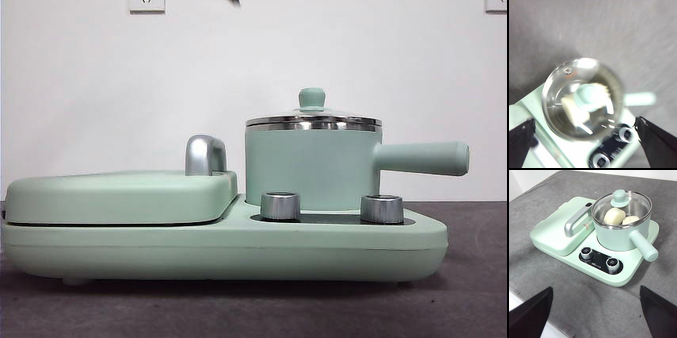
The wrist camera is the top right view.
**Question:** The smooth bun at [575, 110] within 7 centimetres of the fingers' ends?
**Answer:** No

